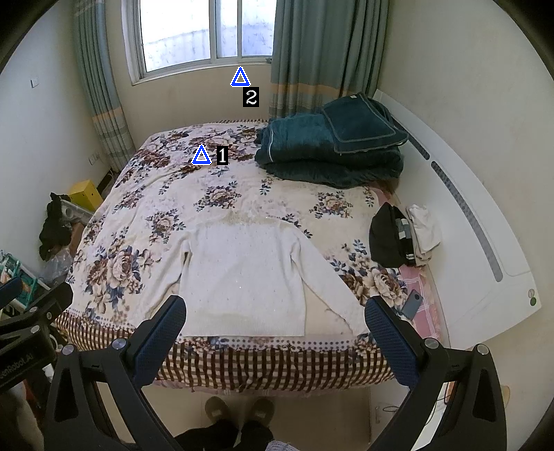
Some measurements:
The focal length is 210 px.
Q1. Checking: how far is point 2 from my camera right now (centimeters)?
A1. 139.1cm

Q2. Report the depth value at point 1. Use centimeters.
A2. 124.7cm

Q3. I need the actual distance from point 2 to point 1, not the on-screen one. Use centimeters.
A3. 81.5cm

